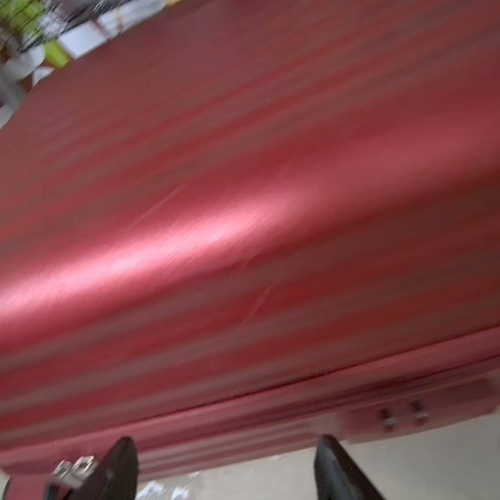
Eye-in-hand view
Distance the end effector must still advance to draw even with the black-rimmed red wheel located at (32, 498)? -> around 10.9cm
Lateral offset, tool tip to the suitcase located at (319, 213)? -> 3.1cm to the right
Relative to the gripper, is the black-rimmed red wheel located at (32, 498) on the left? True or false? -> true
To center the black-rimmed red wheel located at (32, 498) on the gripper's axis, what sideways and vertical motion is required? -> 17.2cm to the left / 21.1cm down
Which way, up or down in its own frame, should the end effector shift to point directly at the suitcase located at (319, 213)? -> up
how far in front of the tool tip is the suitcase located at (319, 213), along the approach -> around 4.1cm
